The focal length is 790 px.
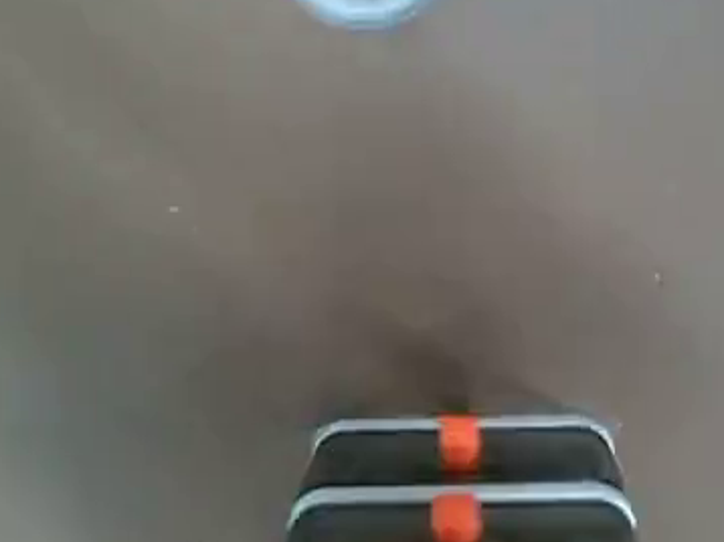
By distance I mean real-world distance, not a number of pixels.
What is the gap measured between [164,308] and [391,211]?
10.5 cm

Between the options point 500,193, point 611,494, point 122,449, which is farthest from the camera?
point 122,449

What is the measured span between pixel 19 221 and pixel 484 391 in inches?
7.96

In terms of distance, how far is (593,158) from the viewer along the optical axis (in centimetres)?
28.7

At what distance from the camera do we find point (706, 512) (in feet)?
1.096

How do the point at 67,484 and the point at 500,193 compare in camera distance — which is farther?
the point at 67,484

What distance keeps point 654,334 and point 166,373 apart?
207 mm

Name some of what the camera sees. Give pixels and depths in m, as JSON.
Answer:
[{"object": "box", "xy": [460, 528], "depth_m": 0.255}]

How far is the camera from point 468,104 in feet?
0.942

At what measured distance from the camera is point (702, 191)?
0.285 metres

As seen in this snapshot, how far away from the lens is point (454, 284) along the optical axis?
312 mm

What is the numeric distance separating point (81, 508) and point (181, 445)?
66mm

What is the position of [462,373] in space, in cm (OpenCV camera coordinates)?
(4.2, 4.3, 32.6)

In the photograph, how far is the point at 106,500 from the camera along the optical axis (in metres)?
0.376

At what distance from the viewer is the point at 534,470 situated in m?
0.293

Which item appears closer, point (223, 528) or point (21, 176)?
point (21, 176)

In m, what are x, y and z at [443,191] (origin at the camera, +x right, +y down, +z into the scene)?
(0.032, -0.030, 0.300)

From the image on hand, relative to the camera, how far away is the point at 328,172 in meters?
0.304
